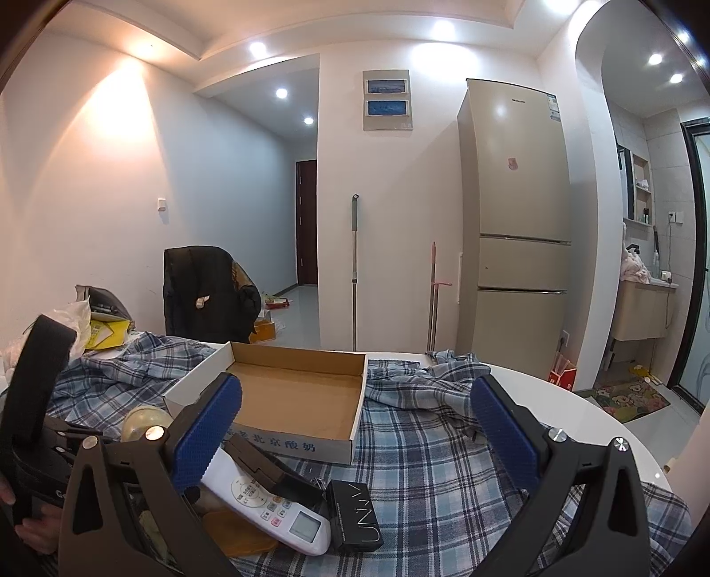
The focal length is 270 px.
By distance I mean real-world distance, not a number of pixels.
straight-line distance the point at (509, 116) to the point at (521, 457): 1456 millimeters.
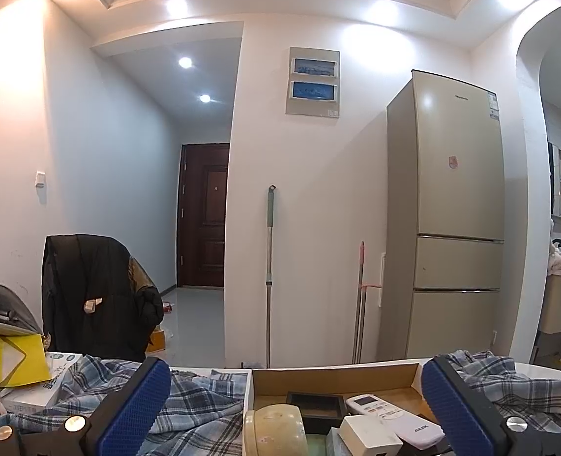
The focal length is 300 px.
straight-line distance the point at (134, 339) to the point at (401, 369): 1329 millimeters.
